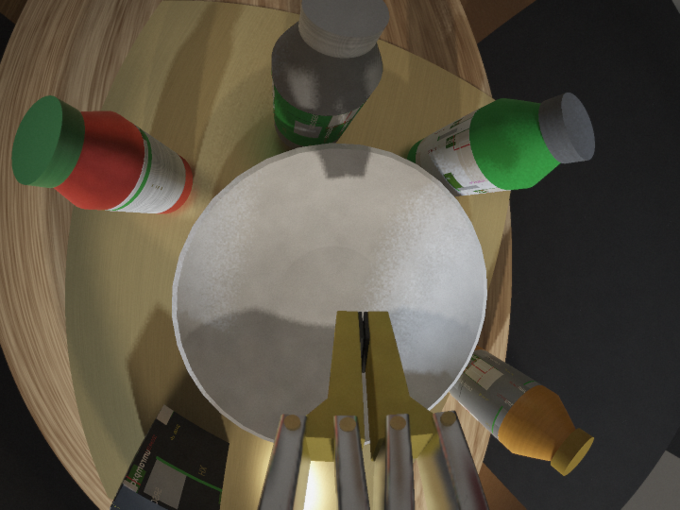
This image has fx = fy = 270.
Input: If you stretched a string from the bowl seen at (316, 265) straight to the bottle seen at (326, 69), how long would it be in centimetres? Leave out the unit.
Output: 12.6
Input: How far is the box seen at (175, 467) from where the picture was taken in centimetres? Leave out the unit.
Output: 12.6
Input: Is the bottle seen at (326, 69) nearer to the point the photo was taken from than the bowl seen at (316, 265)? (yes/no)
Output: Yes.
Input: Please report how much more distance separates the camera from the point at (557, 328) than from the point at (610, 283). Measure in centimetres. Leave out the unit.
Output: 13.5
Input: how far away is the point at (198, 251) from the camera in this shot
Measure in centimetres. Leave out the unit.
Output: 13.5
Input: Looking at this photo, is the point at (110, 79) farther from the camera than the point at (523, 202)? (yes/no)
Output: No.
Input: What's the range from the camera to the point at (161, 332) in centimetres? Leave out the unit.
Output: 17.0
Input: I need to know: is the point at (161, 189) over 20 centimeters from the camera? (yes/no)
Output: No.
